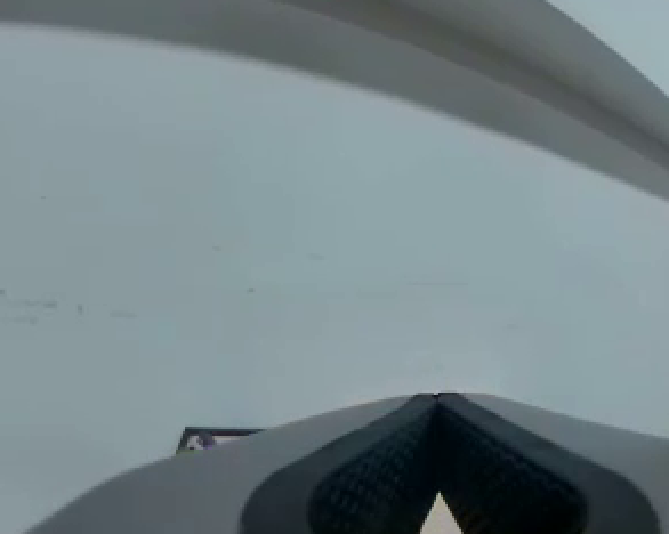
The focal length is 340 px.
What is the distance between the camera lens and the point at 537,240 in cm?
56.7

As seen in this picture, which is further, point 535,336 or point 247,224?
point 535,336

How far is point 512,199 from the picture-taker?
53.9 centimetres

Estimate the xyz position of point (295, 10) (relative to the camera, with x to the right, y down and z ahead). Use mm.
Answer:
(-71, -345, 409)

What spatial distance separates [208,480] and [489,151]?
0.576m

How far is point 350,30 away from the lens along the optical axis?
430 mm

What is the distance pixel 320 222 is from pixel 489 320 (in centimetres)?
34.2

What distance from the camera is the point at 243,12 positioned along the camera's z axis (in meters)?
0.397

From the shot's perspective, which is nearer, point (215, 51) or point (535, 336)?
point (215, 51)

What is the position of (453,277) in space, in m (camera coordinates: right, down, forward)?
(0.189, 0.019, 0.534)

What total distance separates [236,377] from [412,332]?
264mm

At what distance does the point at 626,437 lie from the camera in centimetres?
6.2

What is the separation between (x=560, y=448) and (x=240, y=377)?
1.523 feet

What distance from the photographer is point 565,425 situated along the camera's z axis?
75 mm

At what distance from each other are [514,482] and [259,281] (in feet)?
1.390

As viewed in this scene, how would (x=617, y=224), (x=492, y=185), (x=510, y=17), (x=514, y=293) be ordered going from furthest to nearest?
(x=617, y=224), (x=514, y=293), (x=492, y=185), (x=510, y=17)

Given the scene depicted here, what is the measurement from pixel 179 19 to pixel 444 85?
0.390 metres

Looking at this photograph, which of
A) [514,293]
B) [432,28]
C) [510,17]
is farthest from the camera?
[514,293]

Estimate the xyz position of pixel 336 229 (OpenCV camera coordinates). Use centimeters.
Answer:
(0.2, -5.2, 48.0)

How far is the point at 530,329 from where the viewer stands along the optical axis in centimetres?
59.4

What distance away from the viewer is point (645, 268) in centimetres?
67.9

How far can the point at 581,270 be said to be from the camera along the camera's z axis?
610 millimetres

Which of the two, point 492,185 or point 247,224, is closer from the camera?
point 247,224
